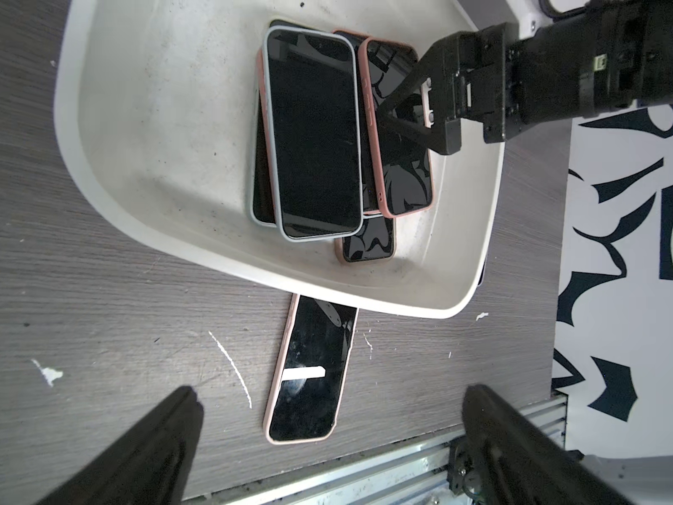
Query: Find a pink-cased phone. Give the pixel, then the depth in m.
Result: 400,174, 0.266 metres
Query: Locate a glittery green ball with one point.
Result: I can't find the glittery green ball in this picture.
